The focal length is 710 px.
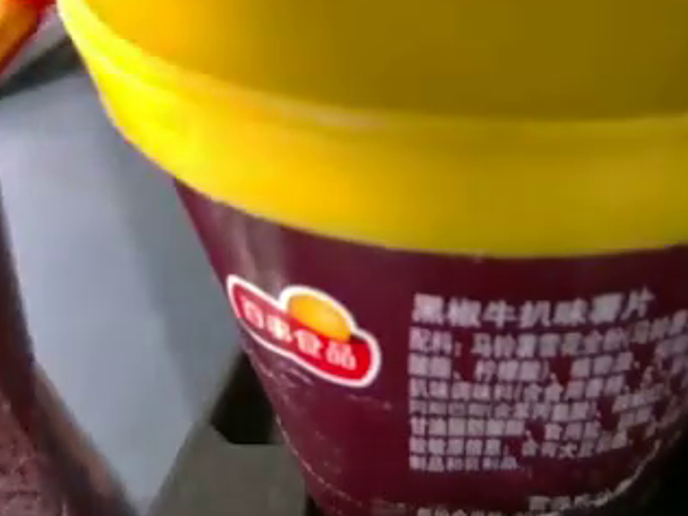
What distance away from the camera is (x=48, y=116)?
0.476m

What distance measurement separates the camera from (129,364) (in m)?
0.331

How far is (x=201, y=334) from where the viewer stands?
0.343 metres

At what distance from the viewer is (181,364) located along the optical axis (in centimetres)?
33.0

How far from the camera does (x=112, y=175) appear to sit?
1.414ft

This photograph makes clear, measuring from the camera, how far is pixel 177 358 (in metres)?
0.334

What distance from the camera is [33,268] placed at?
0.375 meters

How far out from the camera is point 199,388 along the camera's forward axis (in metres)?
0.320

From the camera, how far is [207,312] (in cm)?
35.3
